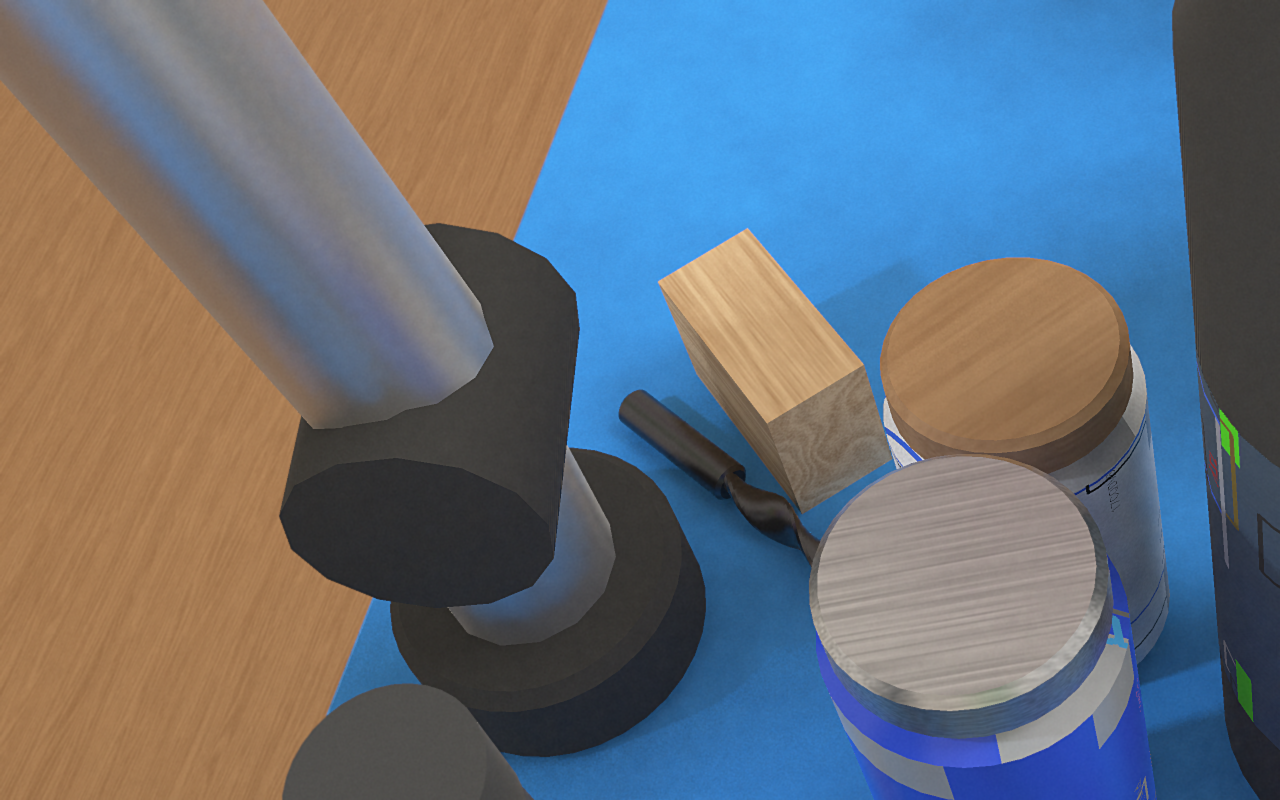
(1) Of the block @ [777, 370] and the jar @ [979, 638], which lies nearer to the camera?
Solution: the jar
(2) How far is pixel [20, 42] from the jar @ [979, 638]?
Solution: 20.4cm
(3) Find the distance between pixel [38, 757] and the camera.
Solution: 167.3cm
